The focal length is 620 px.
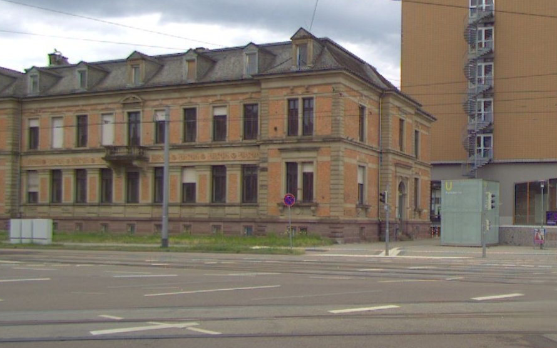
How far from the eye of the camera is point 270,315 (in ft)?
30.5

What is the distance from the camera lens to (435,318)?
879 centimetres

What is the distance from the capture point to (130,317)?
9316 mm

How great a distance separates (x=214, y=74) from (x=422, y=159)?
20.9 m

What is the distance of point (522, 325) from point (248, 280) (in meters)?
6.75

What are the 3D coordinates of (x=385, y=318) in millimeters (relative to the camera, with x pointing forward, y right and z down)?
(8885, 1563, 2041)

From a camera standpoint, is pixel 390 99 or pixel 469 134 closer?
pixel 390 99

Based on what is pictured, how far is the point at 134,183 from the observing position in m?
55.4

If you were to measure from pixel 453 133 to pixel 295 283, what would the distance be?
54.0m

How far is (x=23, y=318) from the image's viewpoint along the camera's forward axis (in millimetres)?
9440

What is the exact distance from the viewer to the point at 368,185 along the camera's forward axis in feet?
146

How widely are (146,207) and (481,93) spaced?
3557cm

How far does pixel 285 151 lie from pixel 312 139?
7.26 feet

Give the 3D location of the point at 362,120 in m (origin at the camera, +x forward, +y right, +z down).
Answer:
(43.78, 5.99, -3.68)

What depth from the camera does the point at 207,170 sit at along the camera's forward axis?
46.0 metres

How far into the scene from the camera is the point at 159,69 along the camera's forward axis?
5005 centimetres

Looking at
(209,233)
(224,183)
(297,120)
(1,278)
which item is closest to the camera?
(1,278)

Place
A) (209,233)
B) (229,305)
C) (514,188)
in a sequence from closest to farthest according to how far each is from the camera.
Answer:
(229,305)
(209,233)
(514,188)

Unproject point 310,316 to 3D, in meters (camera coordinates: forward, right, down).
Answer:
(9.10, 0.48, 2.02)

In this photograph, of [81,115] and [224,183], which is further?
[81,115]

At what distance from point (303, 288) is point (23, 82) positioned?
48737mm

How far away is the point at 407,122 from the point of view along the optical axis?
5008cm

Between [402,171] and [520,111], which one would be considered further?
[520,111]
